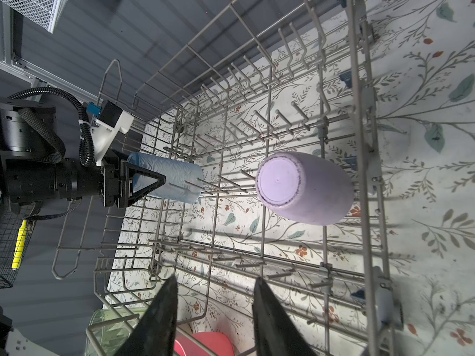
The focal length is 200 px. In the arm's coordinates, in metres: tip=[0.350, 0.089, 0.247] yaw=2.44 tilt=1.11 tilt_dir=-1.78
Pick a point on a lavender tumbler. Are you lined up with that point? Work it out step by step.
Lavender tumbler: pixel (305, 188)
Where the gripper would land if lowered vertically: (217, 288)
Gap right in the picture ~ 0.020 m
Gap up in the picture ~ 0.069 m
Picture right, in the arm's axes = (cos(yaw), sin(yaw)) = (cos(2.44), sin(2.44)) = (-0.764, 0.645)
Picture up, in the arm's axes = (-sin(yaw), cos(yaw)) = (-0.645, -0.764)
Move = gap right * picture right + gap up * picture up = 0.020 * (-0.764, 0.645) + 0.069 * (-0.645, -0.764) = (-0.060, -0.040) m
New position = tip + move = (0.350, 0.089) + (-0.060, -0.040) = (0.290, 0.049) m
Distance to move = sqrt((-0.060)**2 + (-0.040)**2) = 0.072 m
Lined up (within 0.02 m)? 0.072 >= 0.02, so no
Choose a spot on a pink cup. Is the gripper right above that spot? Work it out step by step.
Pink cup: pixel (216, 341)
Where the gripper would land if lowered vertically: (217, 288)
Gap right in the picture ~ -0.197 m
Gap up in the picture ~ -0.083 m
Picture right, in the arm's axes = (cos(yaw), sin(yaw)) = (cos(2.44), sin(2.44)) = (-0.764, 0.645)
Picture up, in the arm's axes = (-sin(yaw), cos(yaw)) = (-0.645, -0.764)
Move = gap right * picture right + gap up * picture up = -0.197 * (-0.764, 0.645) + (-0.083) * (-0.645, -0.764) = (0.204, -0.064) m
New position = tip + move = (0.350, 0.089) + (0.204, -0.064) = (0.554, 0.025) m
Distance to move = sqrt(0.204**2 + (-0.064)**2) = 0.214 m
Lined up (within 0.02 m)? 0.214 >= 0.02, so no
